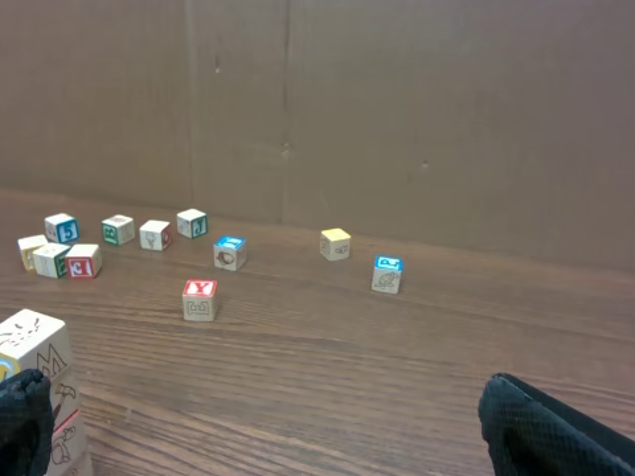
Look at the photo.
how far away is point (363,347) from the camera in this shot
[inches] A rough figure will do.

16 inches

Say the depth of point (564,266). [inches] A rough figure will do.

23 inches

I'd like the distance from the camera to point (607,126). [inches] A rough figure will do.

20 inches

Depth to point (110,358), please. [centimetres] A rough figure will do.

36 centimetres

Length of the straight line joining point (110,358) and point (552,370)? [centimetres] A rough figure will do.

39 centimetres

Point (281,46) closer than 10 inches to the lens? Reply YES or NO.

NO

